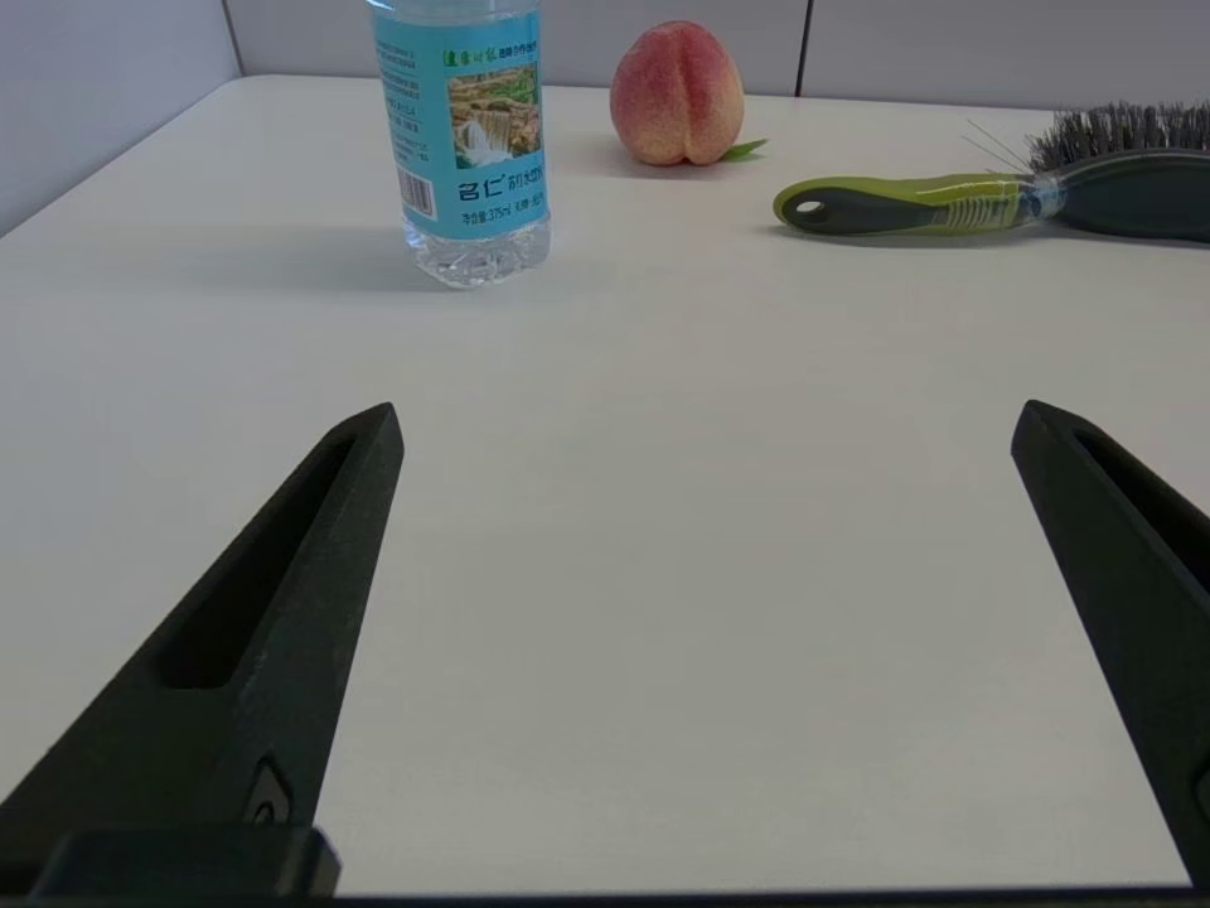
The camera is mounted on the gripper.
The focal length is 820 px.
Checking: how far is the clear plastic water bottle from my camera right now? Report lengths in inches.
Roughly 12 inches.
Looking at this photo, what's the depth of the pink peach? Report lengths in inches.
That's 17 inches.
